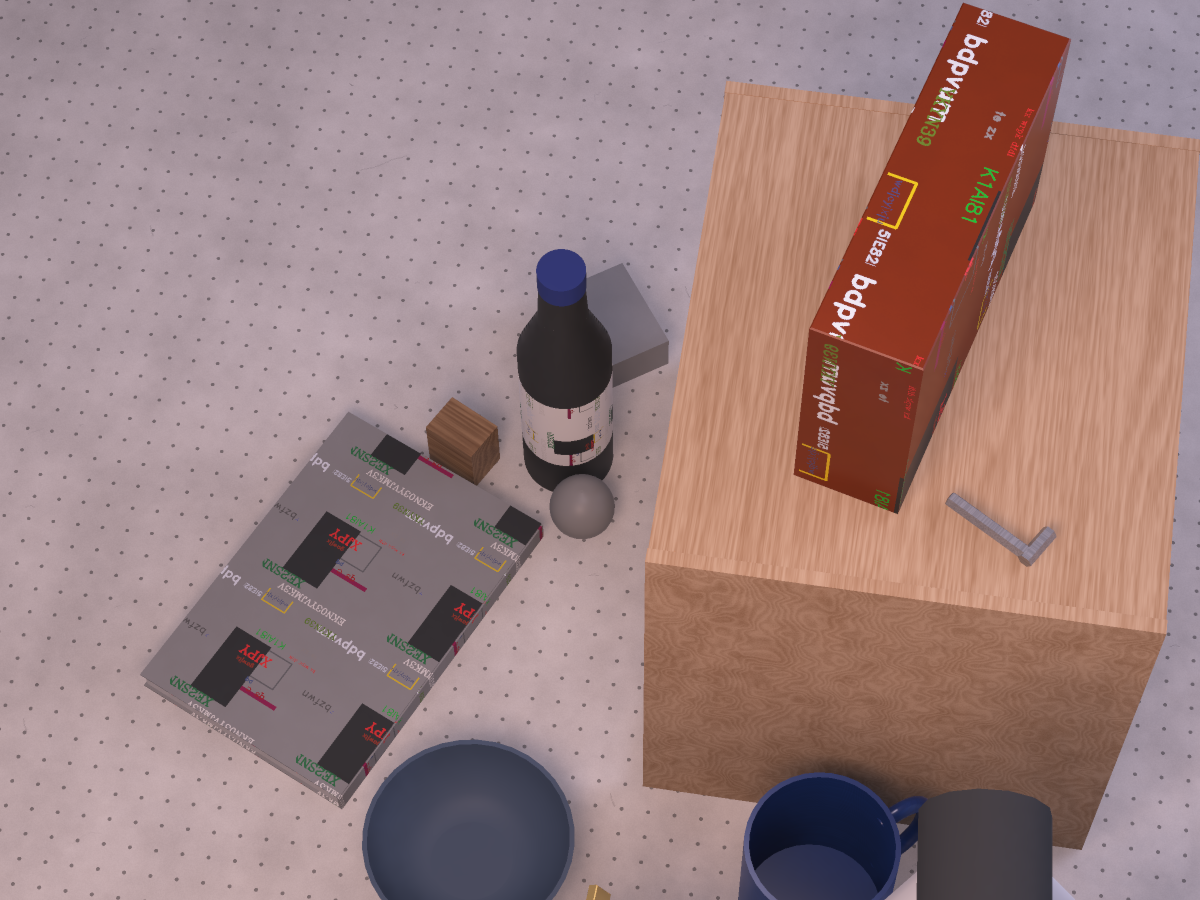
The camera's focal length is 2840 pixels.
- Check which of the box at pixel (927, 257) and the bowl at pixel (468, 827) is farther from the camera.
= bowl
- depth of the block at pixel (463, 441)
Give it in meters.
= 1.85
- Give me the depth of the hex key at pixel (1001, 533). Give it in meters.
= 1.50
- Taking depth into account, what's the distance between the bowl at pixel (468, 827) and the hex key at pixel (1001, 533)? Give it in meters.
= 0.44
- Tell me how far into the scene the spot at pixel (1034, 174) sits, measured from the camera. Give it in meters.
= 1.55
